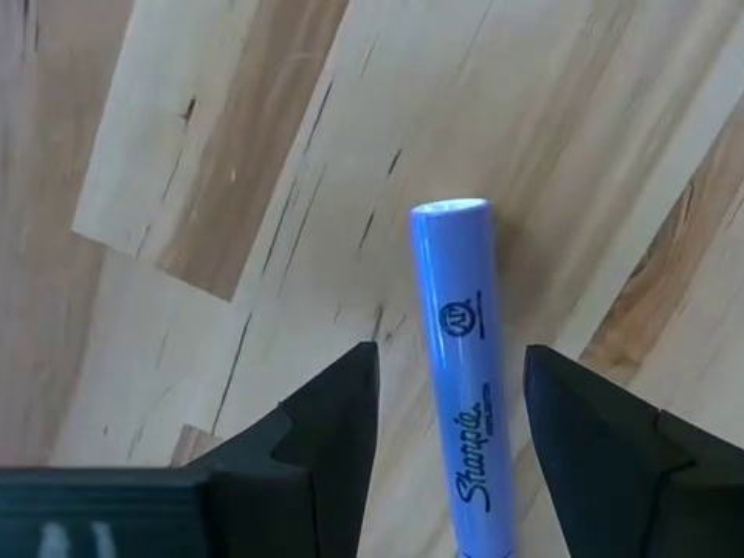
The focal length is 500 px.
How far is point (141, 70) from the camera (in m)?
0.116
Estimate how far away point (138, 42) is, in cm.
11.4
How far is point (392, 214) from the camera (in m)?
0.123
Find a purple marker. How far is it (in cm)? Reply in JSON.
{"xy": [458, 357], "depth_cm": 11.3}
